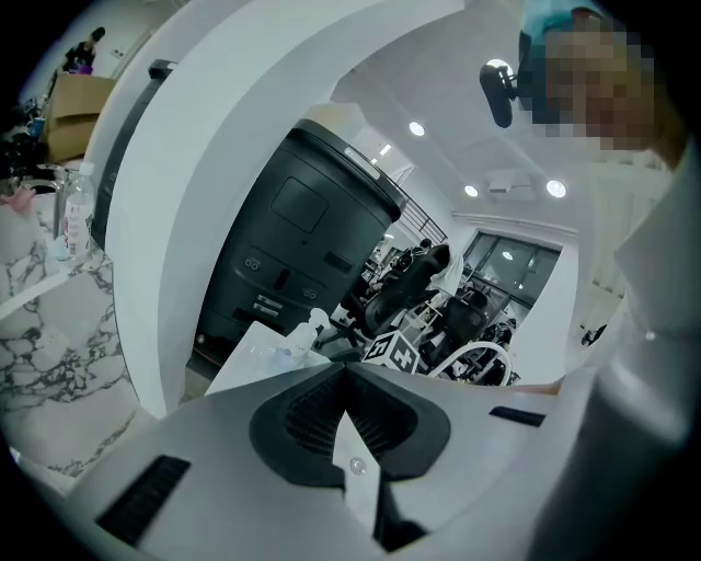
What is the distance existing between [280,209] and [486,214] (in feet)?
22.381

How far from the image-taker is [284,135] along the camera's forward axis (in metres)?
0.331

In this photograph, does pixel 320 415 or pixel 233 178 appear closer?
pixel 320 415

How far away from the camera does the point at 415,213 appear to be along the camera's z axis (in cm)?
565.0

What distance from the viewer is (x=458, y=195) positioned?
5.061 metres

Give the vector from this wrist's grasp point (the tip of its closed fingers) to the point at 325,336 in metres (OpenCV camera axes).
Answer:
(-0.197, 0.414, 1.230)

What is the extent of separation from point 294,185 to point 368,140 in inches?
235.18

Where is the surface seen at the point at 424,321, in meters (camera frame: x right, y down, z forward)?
(1.304, 0.692, 2.652)

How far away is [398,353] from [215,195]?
0.438m

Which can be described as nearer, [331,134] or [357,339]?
[331,134]

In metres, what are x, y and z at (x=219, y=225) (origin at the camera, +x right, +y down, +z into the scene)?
(-0.316, -0.138, 0.335)

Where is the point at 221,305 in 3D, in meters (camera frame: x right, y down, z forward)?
(-0.474, 0.089, 0.530)

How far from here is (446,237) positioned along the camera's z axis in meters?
6.060

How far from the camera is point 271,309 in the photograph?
58.9cm

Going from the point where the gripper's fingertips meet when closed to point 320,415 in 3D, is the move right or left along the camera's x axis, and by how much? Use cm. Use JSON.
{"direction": "left", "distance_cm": 2.4}

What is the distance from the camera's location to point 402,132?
3.938m

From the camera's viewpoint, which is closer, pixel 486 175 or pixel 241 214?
pixel 241 214

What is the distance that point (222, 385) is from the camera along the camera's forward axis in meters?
0.212

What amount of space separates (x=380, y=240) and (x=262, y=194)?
0.463m

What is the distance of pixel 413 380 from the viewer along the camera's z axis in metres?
0.080

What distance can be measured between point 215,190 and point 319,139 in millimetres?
305

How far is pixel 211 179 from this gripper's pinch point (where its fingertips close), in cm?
35.1

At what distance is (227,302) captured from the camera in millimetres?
533

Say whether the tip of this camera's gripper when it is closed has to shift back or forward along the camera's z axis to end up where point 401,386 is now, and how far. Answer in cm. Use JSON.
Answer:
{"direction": "back", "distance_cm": 3.7}

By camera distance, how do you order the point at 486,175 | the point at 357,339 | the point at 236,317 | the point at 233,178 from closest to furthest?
the point at 233,178
the point at 236,317
the point at 357,339
the point at 486,175

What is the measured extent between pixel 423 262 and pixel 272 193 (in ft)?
2.892

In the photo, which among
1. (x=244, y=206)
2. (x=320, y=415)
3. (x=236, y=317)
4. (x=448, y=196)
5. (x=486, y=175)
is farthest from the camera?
(x=448, y=196)
